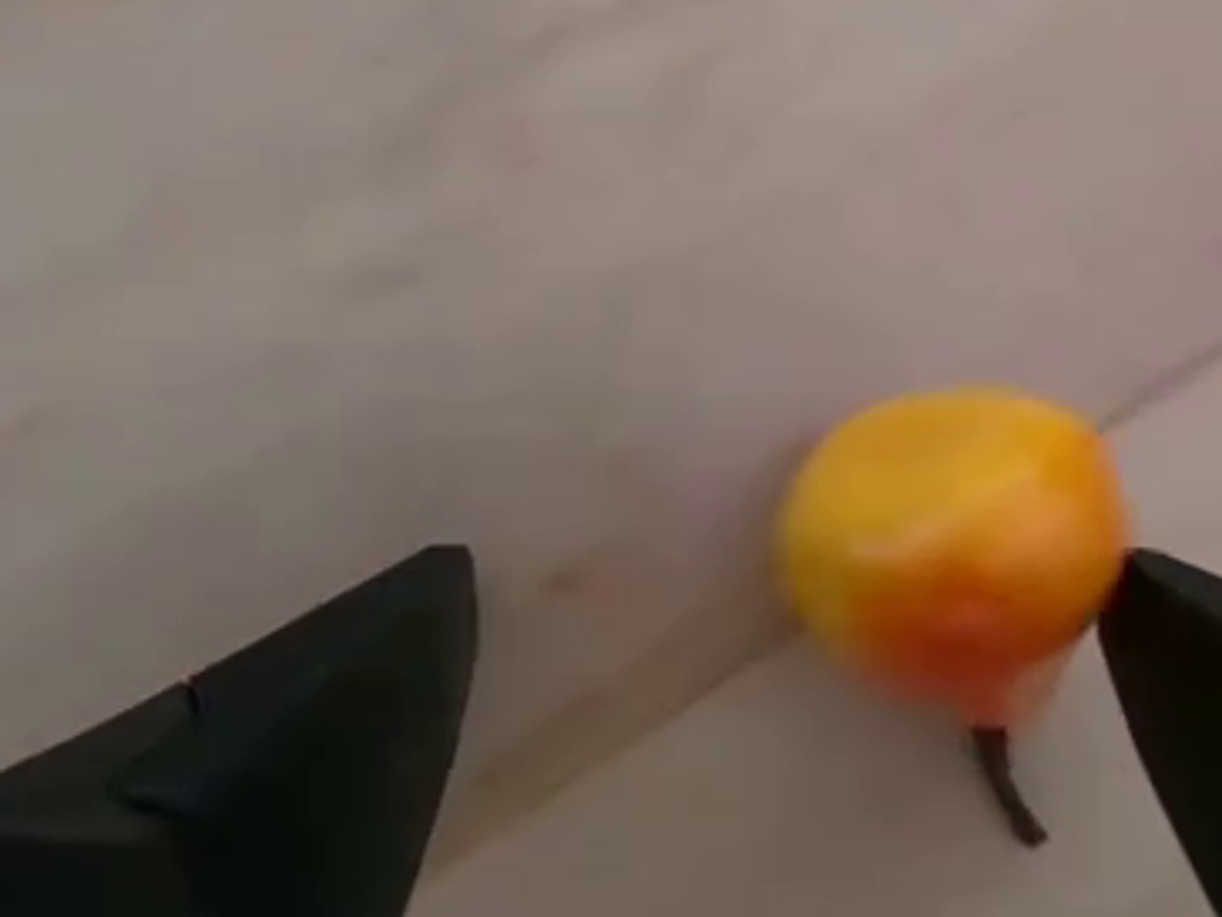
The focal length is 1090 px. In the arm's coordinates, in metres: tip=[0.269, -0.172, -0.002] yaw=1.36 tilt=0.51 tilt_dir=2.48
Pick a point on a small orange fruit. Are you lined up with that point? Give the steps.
Small orange fruit: at (955, 549)
Where the gripper would land: (797, 607)
Error right in the image ≈ 0.010 m
Error up in the image ≈ 0.005 m
Image right, in the arm's axes = (cos(yaw), sin(yaw)) = (cos(1.36), sin(1.36)) = (0.209, 0.978)
Image up, in the arm's axes = (-sin(yaw), cos(yaw)) = (-0.978, 0.209)
Move = error right × image right + error up × image up = 0.010 × (0.209, 0.978) + 0.005 × (-0.978, 0.209) = (-0.003, 0.011) m
New position = tip + move = (0.269, -0.172) + (-0.003, 0.011) = (0.266, -0.161) m
Distance to move = √((-0.003)² + 0.011²) = 0.011 m
Lined up (within 0.02 m)? 0.011 < 0.02, so yes
